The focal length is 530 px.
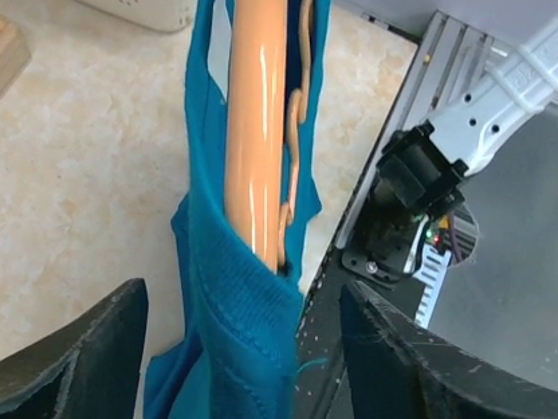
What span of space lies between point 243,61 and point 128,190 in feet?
1.67

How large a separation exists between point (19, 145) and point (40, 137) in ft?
0.08

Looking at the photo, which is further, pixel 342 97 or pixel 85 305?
pixel 342 97

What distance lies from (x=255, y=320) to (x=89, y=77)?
0.60m

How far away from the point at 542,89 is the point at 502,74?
0.109ft

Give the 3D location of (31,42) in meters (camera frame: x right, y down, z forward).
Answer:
(-0.307, -0.207, 0.632)

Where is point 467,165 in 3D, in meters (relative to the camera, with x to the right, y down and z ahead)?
(0.166, -0.038, 0.478)

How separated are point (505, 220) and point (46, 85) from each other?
581 mm

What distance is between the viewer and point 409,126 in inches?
27.18

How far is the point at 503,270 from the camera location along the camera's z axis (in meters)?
0.63

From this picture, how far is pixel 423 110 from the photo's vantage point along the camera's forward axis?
0.70m

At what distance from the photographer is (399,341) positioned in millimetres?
99

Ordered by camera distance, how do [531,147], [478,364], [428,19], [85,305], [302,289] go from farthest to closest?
[428,19]
[531,147]
[302,289]
[85,305]
[478,364]

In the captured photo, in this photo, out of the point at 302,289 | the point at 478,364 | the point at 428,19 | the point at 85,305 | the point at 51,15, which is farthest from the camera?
the point at 428,19

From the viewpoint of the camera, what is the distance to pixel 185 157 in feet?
2.01

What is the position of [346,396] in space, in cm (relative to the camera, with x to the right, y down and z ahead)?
(7.0, 19.4, 54.2)

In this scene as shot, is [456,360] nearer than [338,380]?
Yes

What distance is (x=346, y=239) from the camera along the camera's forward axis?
611 mm

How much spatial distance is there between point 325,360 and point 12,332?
32.3 cm

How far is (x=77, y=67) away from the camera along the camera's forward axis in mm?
631

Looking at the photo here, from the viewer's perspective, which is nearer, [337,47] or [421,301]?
[421,301]

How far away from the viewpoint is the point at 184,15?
653 mm

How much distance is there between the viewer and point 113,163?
594 millimetres
